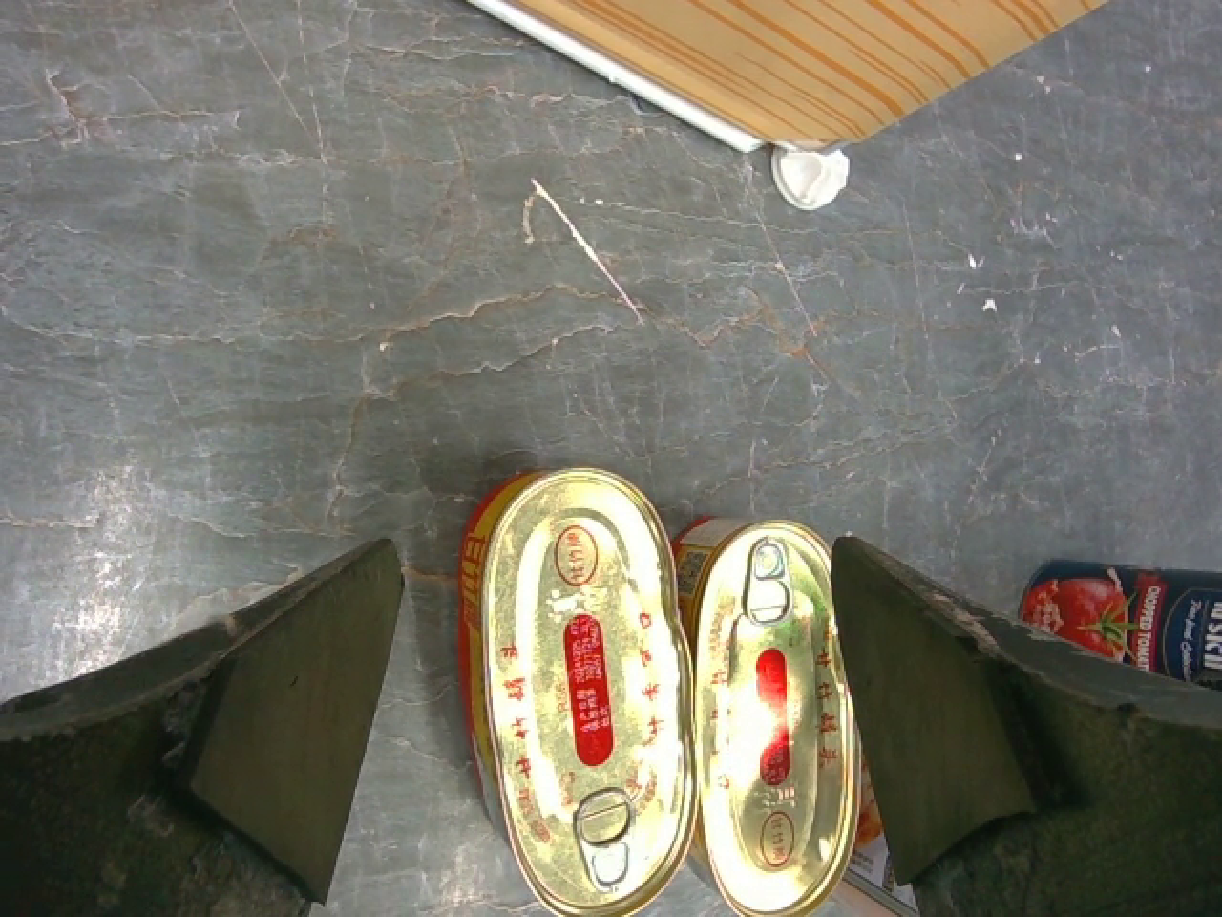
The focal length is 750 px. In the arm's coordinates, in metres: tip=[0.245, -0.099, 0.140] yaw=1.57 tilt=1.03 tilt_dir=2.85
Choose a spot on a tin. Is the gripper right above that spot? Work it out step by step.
Tin: at (575, 658)
Where the gripper would land: (486, 541)
Error right in the picture ≈ 0.030 m
Error up in the picture ≈ -0.038 m
Picture right, in the arm's axes = (cos(yaw), sin(yaw)) = (cos(1.57), sin(1.57)) = (0.001, 1.000)
Picture up, in the arm's axes = (-sin(yaw), cos(yaw)) = (-1.000, 0.001)
Move = error right × picture right + error up × picture up = 0.030 × (0.001, 1.000) + (-0.038) × (-1.000, 0.001) = (0.038, 0.030) m
New position = tip + move = (0.245, -0.099) + (0.038, 0.030) = (0.283, -0.069) m
Distance to move = √(0.038² + 0.030²) = 0.048 m
Lined up (within 0.02 m)? 0.048 ≥ 0.02, so no
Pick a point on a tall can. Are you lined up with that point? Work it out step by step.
Tall can: at (1148, 619)
Where the gripper would land: (486, 541)
Error right in the picture ≈ 0.295 m
Error up in the picture ≈ -0.040 m
Picture right, in the arm's axes = (cos(yaw), sin(yaw)) = (cos(1.57), sin(1.57)) = (0.001, 1.000)
Picture up, in the arm's axes = (-sin(yaw), cos(yaw)) = (-1.000, 0.001)
Move = error right × picture right + error up × picture up = 0.295 × (0.001, 1.000) + (-0.040) × (-1.000, 0.001) = (0.040, 0.295) m
New position = tip + move = (0.245, -0.099) + (0.040, 0.295) = (0.285, 0.196) m
Distance to move = √(0.040² + 0.295²) = 0.298 m
Lined up (within 0.02 m)? 0.298 ≥ 0.02, so no
